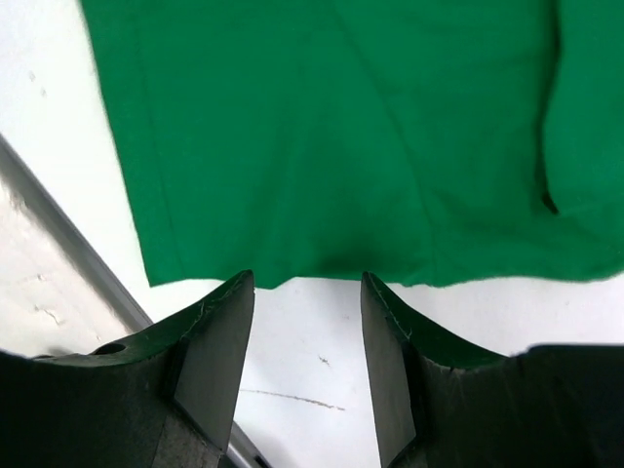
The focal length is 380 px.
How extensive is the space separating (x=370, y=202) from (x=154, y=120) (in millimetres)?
118

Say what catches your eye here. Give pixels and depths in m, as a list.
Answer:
- green hem [336, 272]: 0.235 m

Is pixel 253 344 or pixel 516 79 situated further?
pixel 253 344

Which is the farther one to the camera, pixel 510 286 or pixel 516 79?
pixel 510 286

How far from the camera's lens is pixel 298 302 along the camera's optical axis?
246 millimetres

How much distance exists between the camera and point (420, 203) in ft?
0.69

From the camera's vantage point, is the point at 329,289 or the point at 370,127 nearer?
the point at 370,127

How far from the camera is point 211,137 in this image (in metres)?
0.19

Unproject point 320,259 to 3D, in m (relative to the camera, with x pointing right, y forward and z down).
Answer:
(0.000, 0.229, 0.017)

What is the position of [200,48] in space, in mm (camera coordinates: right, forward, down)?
(-54, 172, -83)

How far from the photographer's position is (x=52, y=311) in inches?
9.36

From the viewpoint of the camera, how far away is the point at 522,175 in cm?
20.4

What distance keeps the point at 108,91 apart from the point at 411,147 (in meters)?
0.15

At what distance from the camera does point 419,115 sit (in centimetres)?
18.8

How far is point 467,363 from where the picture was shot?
0.07 metres

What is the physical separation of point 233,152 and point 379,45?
0.285 feet

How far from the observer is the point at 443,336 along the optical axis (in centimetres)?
8.4

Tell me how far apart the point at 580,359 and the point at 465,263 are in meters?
0.21
